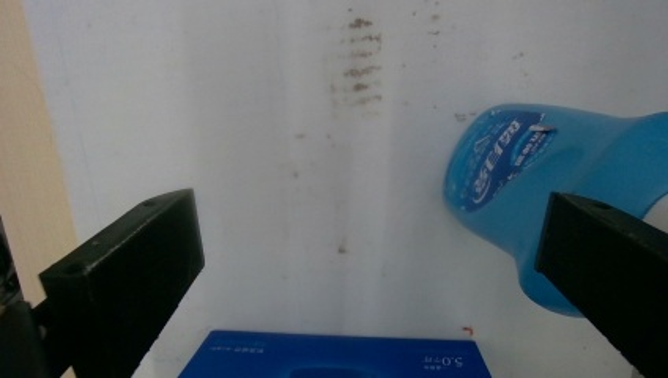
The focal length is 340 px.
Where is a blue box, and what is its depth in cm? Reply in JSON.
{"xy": [237, 355], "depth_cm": 29.0}
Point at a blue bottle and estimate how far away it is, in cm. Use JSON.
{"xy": [534, 150], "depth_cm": 15.5}
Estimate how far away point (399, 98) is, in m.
0.262
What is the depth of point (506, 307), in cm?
29.7
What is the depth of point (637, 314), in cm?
6.5
